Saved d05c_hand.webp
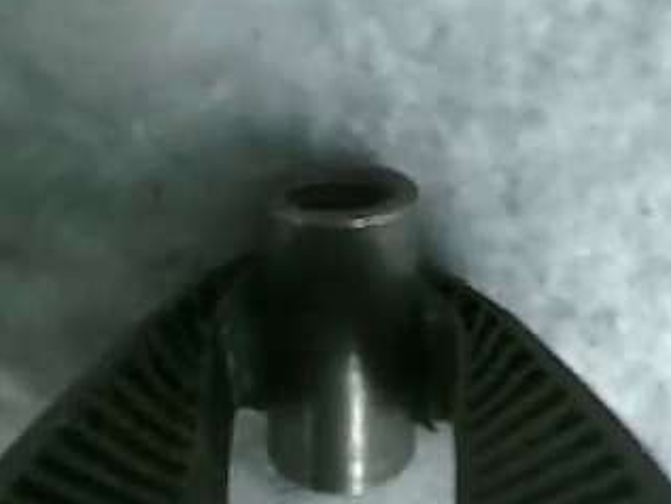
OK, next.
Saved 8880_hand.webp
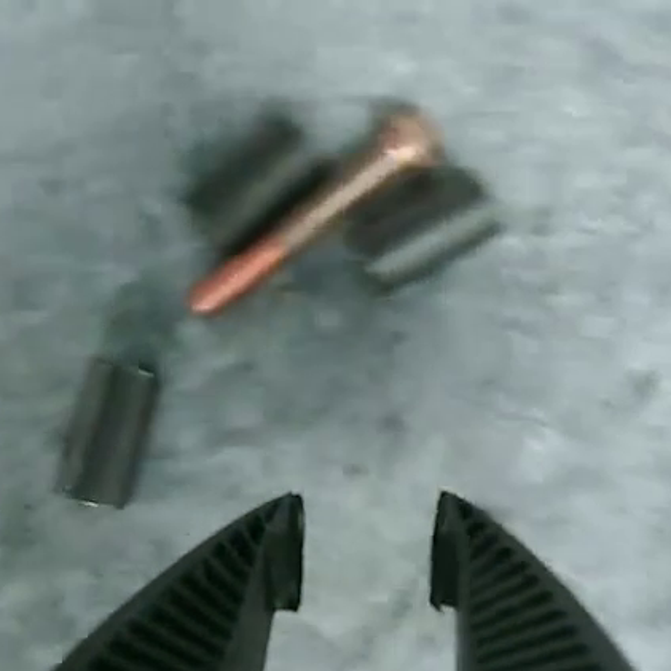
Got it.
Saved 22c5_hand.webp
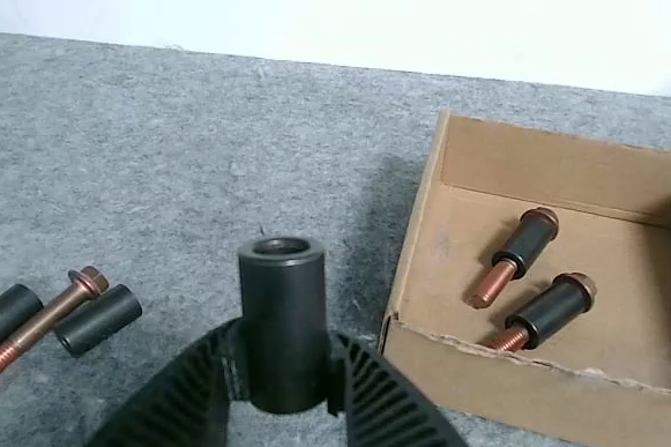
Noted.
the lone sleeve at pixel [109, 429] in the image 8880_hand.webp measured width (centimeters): 1.8
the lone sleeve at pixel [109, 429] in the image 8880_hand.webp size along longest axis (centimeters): 3.6
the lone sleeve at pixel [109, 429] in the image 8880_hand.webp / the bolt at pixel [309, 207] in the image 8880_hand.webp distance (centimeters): 7.3
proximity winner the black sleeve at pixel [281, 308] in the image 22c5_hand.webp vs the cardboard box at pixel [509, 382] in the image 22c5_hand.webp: black sleeve
